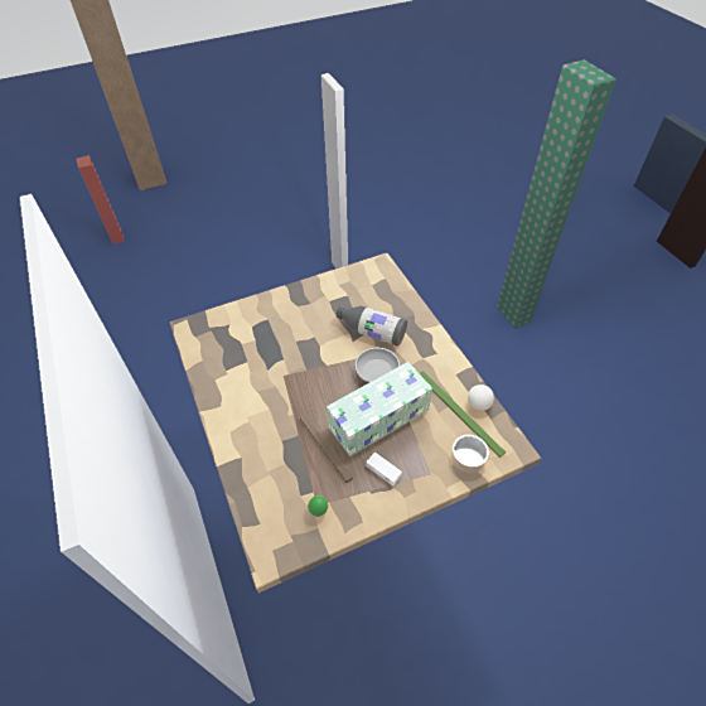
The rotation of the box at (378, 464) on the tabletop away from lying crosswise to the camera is 40°.
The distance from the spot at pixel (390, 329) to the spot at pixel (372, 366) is 9.7 centimeters.
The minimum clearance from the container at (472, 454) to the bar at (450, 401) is 2.1 centimeters.
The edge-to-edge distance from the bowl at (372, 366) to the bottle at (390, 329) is 2.5 centimeters.
